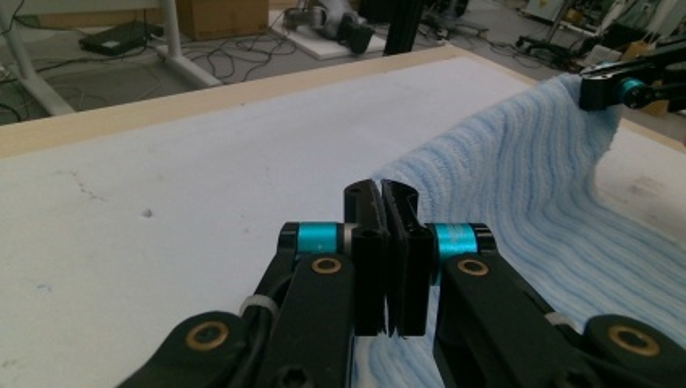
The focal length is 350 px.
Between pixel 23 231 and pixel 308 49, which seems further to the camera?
pixel 308 49

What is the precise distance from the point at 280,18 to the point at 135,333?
271.8cm

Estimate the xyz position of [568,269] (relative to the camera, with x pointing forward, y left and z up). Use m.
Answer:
(0.226, -0.146, -0.049)

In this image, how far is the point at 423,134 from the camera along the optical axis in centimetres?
33.6

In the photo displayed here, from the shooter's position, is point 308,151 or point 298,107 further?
point 298,107

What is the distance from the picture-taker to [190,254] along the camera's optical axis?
0.625 ft

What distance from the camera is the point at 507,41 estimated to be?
3.335m

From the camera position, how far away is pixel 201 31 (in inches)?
81.58

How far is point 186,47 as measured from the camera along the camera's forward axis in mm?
1991

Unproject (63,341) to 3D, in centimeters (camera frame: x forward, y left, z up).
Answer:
(14.7, 11.8, -6.3)

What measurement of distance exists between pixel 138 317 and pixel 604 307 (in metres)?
0.253

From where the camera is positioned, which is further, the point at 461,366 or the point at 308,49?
the point at 308,49

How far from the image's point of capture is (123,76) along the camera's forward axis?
5.321 ft

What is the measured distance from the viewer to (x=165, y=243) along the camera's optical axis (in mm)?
193

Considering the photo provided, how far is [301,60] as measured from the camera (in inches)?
83.74

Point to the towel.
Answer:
(526,186)

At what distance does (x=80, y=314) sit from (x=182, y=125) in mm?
166

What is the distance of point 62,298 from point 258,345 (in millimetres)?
158
